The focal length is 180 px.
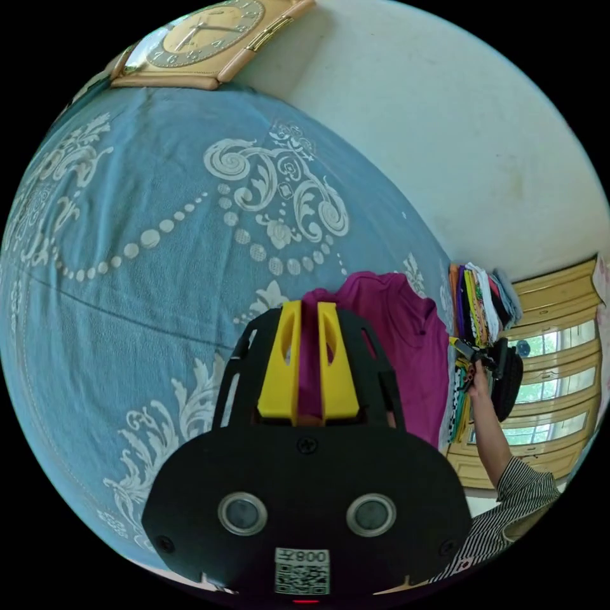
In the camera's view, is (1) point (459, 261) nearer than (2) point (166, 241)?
No

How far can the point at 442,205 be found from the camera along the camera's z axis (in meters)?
0.879

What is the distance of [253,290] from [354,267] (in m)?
0.292

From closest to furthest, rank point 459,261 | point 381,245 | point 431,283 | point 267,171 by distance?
point 267,171 < point 381,245 < point 431,283 < point 459,261

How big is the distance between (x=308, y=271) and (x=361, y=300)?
0.488 feet

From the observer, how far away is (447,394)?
0.876m

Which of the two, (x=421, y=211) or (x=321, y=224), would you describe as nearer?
(x=321, y=224)

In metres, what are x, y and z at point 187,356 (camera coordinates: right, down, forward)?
(-0.179, 0.068, 0.226)

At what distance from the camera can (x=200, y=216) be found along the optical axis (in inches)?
10.28

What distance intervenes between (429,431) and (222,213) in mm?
1180

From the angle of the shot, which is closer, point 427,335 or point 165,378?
point 165,378

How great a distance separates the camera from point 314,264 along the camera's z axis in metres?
0.395

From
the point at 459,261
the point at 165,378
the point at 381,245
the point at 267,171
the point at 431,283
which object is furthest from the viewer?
the point at 459,261

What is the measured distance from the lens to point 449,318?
1067 mm

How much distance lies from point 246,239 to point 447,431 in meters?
1.624

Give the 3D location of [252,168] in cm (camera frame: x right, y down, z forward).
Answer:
(-13.1, -33.6, 33.3)

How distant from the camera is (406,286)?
556 millimetres

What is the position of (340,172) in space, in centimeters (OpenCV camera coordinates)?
(11.5, -49.4, 52.2)

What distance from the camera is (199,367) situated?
0.766 feet

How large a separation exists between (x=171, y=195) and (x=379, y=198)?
756 millimetres

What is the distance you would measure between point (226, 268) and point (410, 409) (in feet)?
2.470

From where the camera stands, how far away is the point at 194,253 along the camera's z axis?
0.252 m

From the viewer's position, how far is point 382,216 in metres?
0.632
